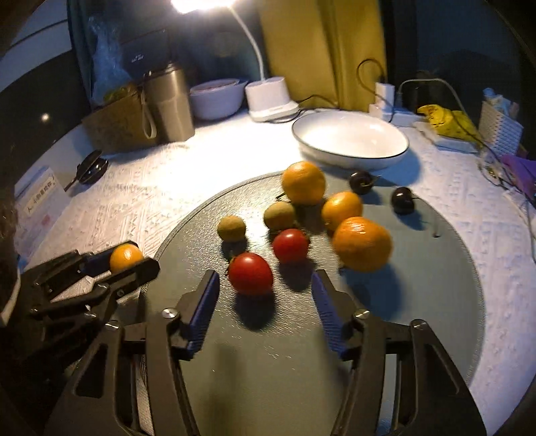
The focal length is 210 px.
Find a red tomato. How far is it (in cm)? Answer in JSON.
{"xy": [250, 274], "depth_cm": 13.1}
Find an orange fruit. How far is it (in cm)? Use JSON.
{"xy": [361, 244], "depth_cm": 12.3}
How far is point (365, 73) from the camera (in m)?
0.324
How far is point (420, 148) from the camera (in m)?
0.269
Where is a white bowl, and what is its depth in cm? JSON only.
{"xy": [339, 138], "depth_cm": 29.6}
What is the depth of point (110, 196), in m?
0.278
